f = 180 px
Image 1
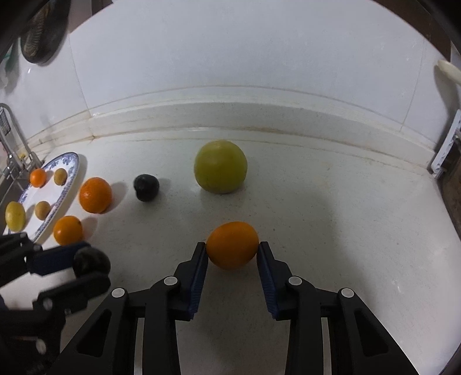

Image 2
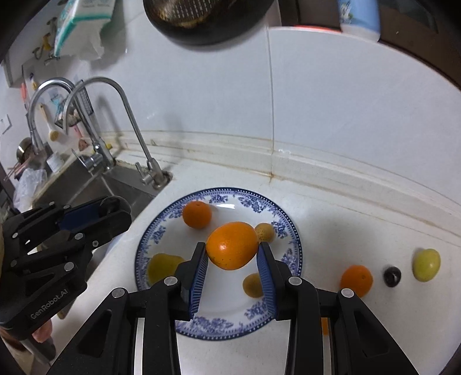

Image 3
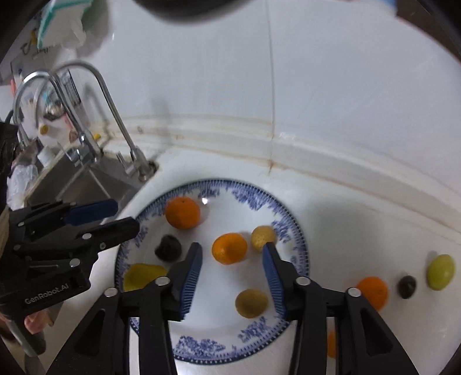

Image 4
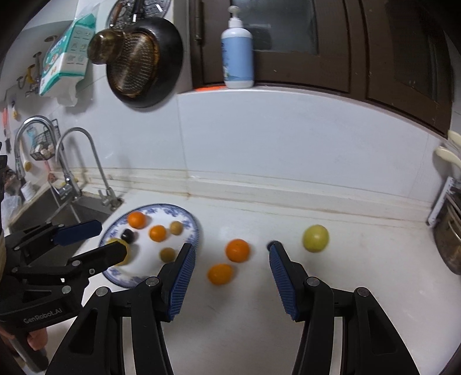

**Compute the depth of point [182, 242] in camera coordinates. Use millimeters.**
309 mm

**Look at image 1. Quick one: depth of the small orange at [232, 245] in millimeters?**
101 mm

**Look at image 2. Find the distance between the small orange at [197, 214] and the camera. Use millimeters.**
236 mm

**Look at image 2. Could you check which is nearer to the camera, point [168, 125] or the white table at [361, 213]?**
the white table at [361, 213]

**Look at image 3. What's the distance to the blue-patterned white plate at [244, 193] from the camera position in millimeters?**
223 mm

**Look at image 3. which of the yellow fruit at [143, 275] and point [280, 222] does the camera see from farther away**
point [280, 222]

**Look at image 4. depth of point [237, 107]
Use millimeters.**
322 mm

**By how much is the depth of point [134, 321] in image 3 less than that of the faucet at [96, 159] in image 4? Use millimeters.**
241 mm

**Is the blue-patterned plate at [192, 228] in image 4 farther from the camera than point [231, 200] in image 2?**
yes

